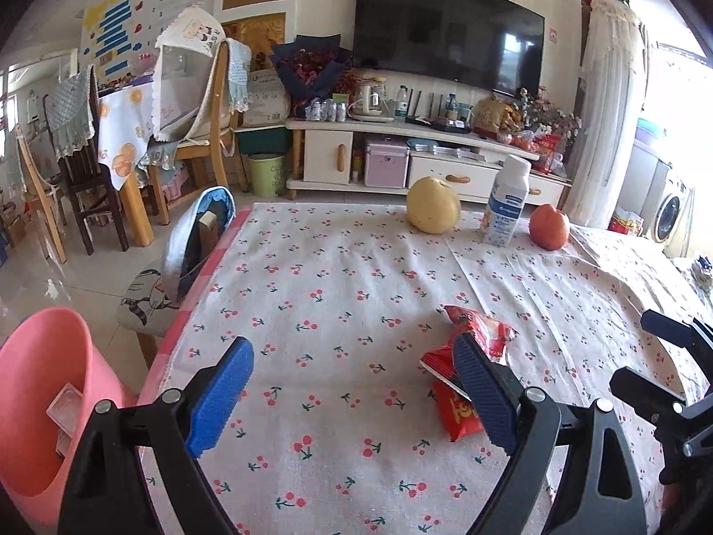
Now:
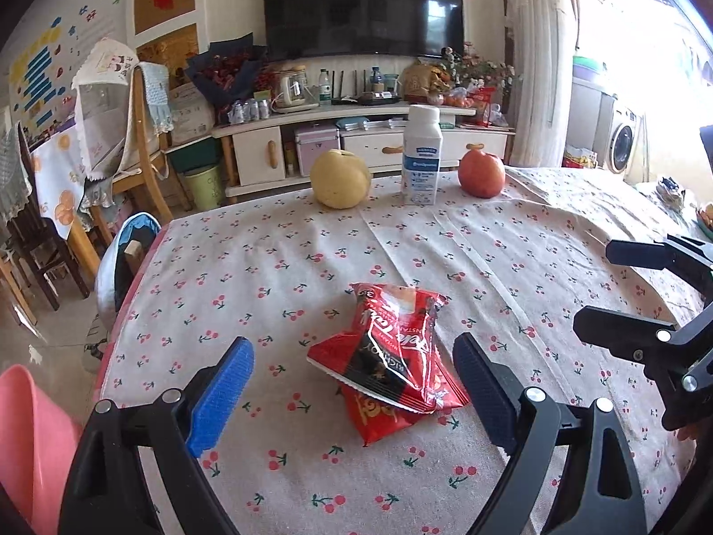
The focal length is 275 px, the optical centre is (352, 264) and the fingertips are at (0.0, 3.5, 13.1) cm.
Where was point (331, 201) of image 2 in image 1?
[422, 225]
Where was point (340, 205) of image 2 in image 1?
[430, 230]
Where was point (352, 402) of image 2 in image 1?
[446, 404]
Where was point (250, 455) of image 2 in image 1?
[346, 442]
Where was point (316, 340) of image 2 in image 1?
[413, 348]
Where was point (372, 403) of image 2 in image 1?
[466, 406]
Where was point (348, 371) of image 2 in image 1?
[452, 377]
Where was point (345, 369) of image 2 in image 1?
[450, 375]
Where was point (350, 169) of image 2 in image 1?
[446, 199]
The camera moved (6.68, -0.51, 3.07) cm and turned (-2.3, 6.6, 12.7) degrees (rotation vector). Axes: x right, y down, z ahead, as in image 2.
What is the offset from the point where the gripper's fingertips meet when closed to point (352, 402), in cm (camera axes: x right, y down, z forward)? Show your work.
Match in image 1: (446, 404)
Lens distortion: too large to triangulate
Depth ≈ 14.9 cm
Right of the camera ≈ 0.0 cm
Down from the camera ≈ 8.3 cm
From the fingertips = (right, down, depth) − fingertips = (0.0, 8.3, 14.9) − (0.0, 3.5, 13.1) = (0.0, 4.8, 1.8) cm
Between the fingers? no
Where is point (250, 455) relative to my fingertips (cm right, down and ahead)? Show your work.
Match in image 1: (346, 442)
Lens distortion: too large to triangulate
Depth ≈ 13.2 cm
Right of the camera ≈ -6.3 cm
Down from the camera ≈ 11.9 cm
From the fingertips = (right, down, depth) − fingertips = (-6.3, 11.9, 13.2) − (0.0, 3.5, 13.1) = (-6.3, 8.4, 0.1) cm
Between the fingers? no
